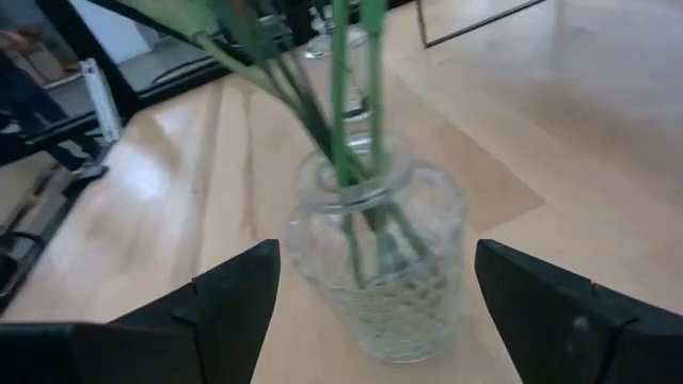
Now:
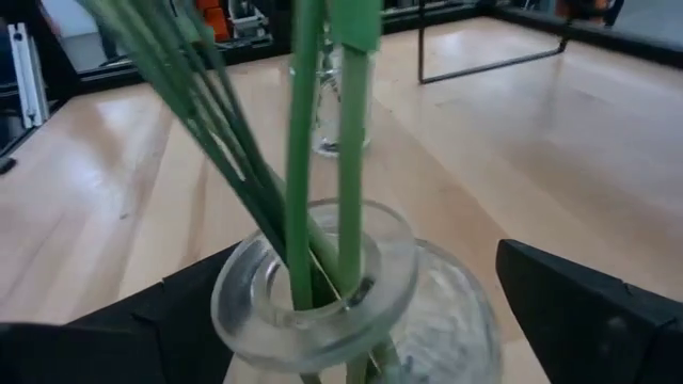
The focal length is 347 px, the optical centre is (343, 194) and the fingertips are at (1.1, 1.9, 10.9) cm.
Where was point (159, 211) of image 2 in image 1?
[220, 187]
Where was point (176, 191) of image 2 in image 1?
[231, 171]
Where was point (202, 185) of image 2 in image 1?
[249, 164]
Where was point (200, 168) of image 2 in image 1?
[246, 150]
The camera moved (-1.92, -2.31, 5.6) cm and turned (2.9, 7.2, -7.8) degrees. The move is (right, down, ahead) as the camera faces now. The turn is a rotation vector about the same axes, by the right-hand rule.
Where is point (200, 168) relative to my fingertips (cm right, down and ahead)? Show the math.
Same point in image 1: (246, 150)
Lens distortion: small
Corrected for the turn = (246, 150) rotated by (-2.9, -7.2, 7.8) degrees = (204, 150)
Disparity in y = 150 - 168 = -18 px
Pixels from centre = 150 - 194 = -44 px
Depth = (focal length · move down - pixels from centre · move ahead) / disparity = (347 · (-2.31) - (-44) · 5.6) / (-18) = (-801.57 - (-246.4)) / (-18) = -555.17 / (-18) = 30.8 cm
Right of the camera = (x - centre x) · depth / focal length = (200 - 343) · 30.8 / 347 = -12.7 cm
Down from the camera = (y - centre y) · depth / focal length = (168 - 194) · 30.8 / 347 = -2.3 cm
Offset = (right, down, depth) - fingertips = (-12.7, -2.3, 30.8) - (1.1, 1.9, 10.9) = (-13.8, -4.2, 19.9) cm
Between the fingers? no
